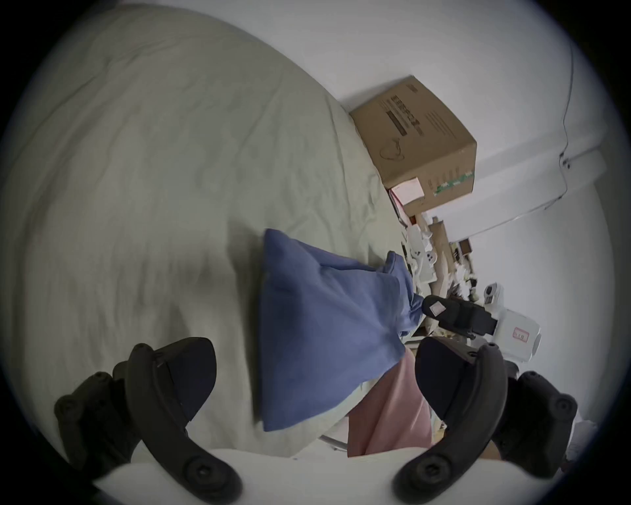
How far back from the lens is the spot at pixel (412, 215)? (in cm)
About 114.2 cm from the camera.
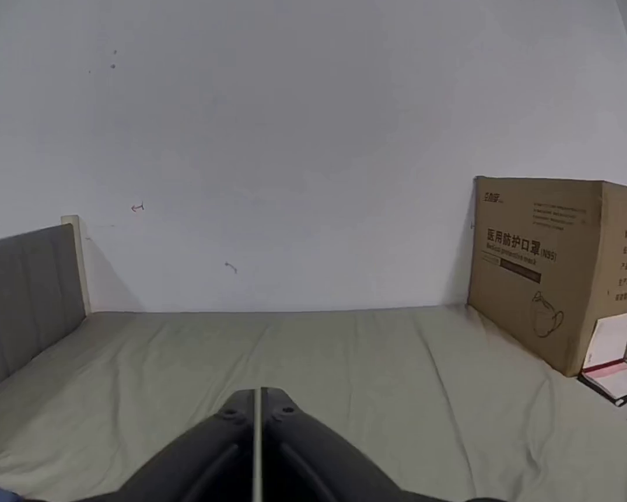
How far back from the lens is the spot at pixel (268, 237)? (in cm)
About 113.2 cm from the camera.
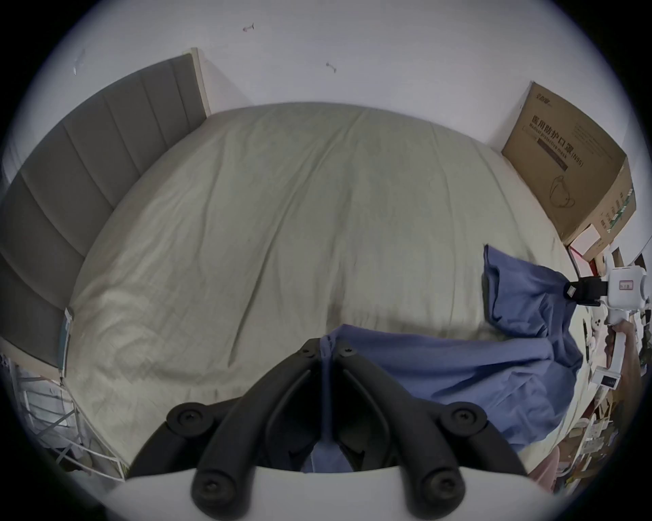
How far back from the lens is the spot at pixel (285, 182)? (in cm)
About 32.3 cm from the camera.
